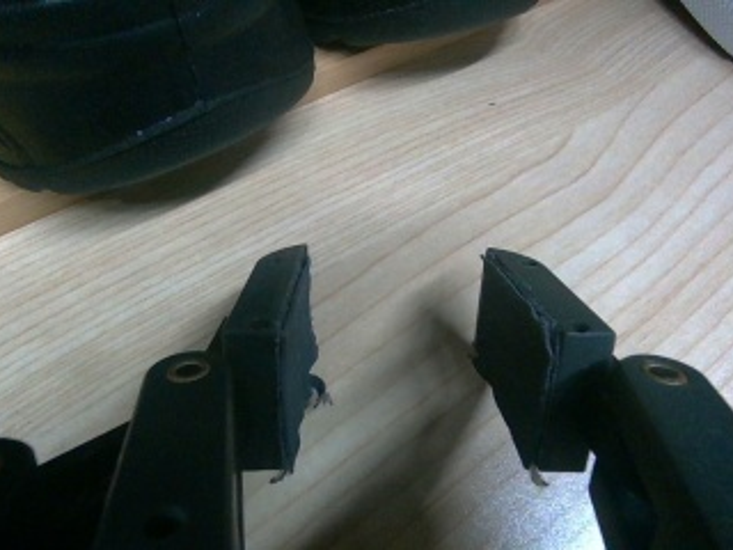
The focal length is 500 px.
Out of the black shoe at pixel <111, 79> and the spot at pixel <434, 230>, closest to the camera is the black shoe at pixel <111, 79>.
In the depth comparison of the spot at pixel <388, 523> and the spot at pixel <489, 99>, the closer one is the spot at pixel <388, 523>.
By my estimate, the spot at pixel <505, 44> is 16.8 cm from the camera.
The offset in depth of the spot at pixel <422, 156> relative to the spot at pixel <92, 175> is 4.2 cm.
distance from the black shoe at pixel <111, 79> to the spot at pixel <434, 230> is roughly 7.8 cm
